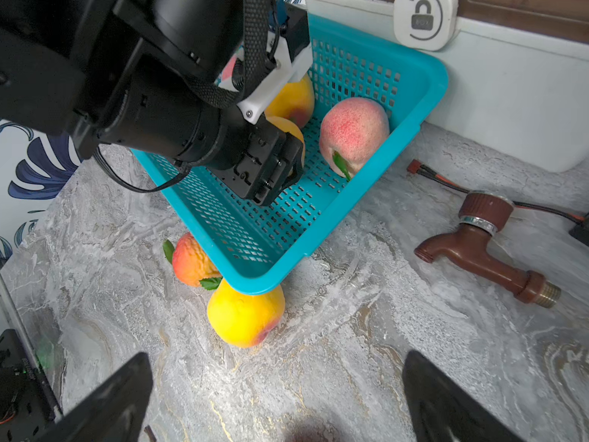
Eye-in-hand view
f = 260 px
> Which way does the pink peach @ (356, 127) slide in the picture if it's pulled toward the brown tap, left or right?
Right
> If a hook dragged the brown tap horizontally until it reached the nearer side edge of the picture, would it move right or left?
Right
